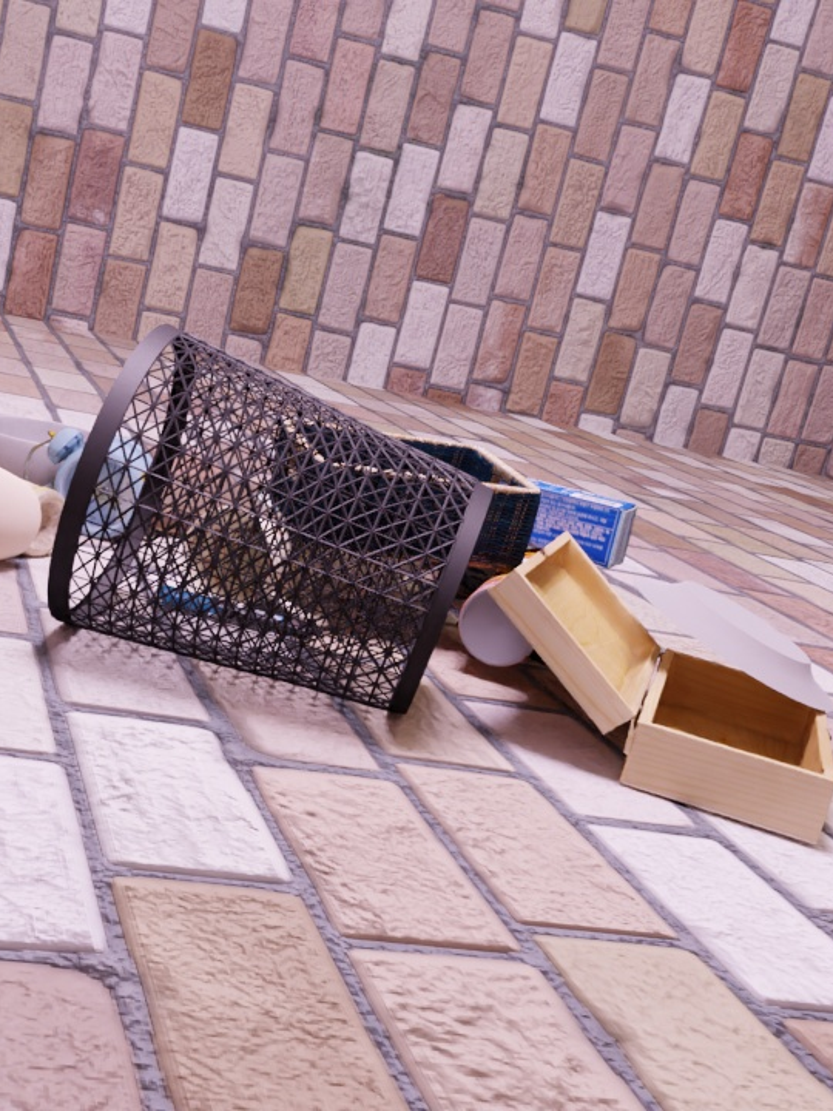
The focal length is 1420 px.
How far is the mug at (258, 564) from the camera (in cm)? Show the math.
Edge pixels: (187, 530), (316, 630)
Actual size across the line of sight ≈ 13.1 cm
Apparent size = √((316 − 187)² + (630 − 530)²) = 163 px
Distance from the camera = focal length × actual size / apparent size = 1420 × 13.1 / 163 = 114.1 cm
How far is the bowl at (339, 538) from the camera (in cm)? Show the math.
Edge pixels: (272, 552), (443, 554)
Actual size across the line of sight ≈ 15.2 cm
Apparent size = √((443 − 272)² + (554 − 552)²) = 171 px
Distance from the camera = focal length × actual size / apparent size = 1420 × 15.2 / 171 = 126.2 cm
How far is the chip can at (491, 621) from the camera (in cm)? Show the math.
Edge pixels: (488, 579), (520, 664)
Actual size across the line of sight ≈ 7.5 cm
Apparent size = √((520 − 488)² + (664 − 579)²) = 91 px
Distance from the camera = focal length × actual size / apparent size = 1420 × 7.5 / 91 = 117.0 cm
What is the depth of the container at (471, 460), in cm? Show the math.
Edge pixels: (408, 434), (497, 572)
Actual size across the line of sight ≈ 13.4 cm
Apparent size = √((497 − 408)² + (572 − 434)²) = 164 px
Distance from the camera = focal length × actual size / apparent size = 1420 × 13.4 / 164 = 116.0 cm
